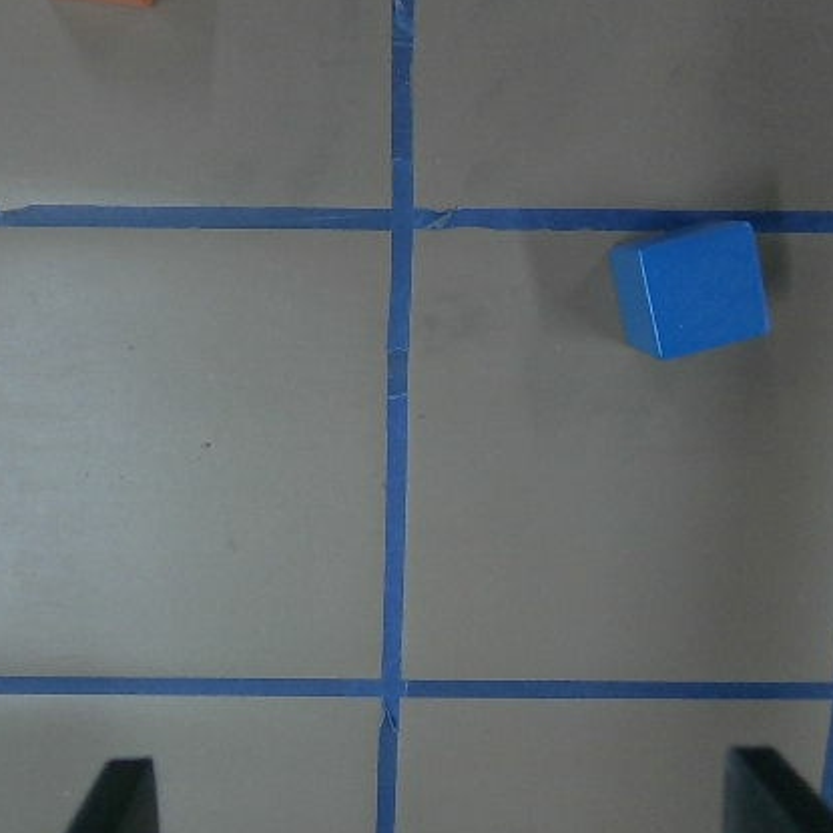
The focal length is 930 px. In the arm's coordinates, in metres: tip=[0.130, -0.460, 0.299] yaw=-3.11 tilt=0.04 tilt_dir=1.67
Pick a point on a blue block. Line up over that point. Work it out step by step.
Blue block: pixel (689, 286)
Going straight down, the gripper lands at: (389, 463)
Error right in the picture ~ 0.127 m
Error up in the picture ~ 0.084 m
Picture right, in the arm's axes = (cos(yaw), sin(yaw)) = (cos(-3.11), sin(-3.11)) = (-1.000, -0.032)
Picture up, in the arm's axes = (-sin(yaw), cos(yaw)) = (0.032, -1.000)
Move = error right * picture right + error up * picture up = 0.127 * (-1.000, -0.032) + 0.084 * (0.032, -1.000) = (-0.124, -0.088) m
Goal = tip + move = (0.130, -0.460) + (-0.124, -0.088) = (0.006, -0.548) m
Length of the move = sqrt((-0.124)**2 + (-0.088)**2) = 0.152 m
Lined up to begin with (within 0.02 m)? 0.152 >= 0.02, so no
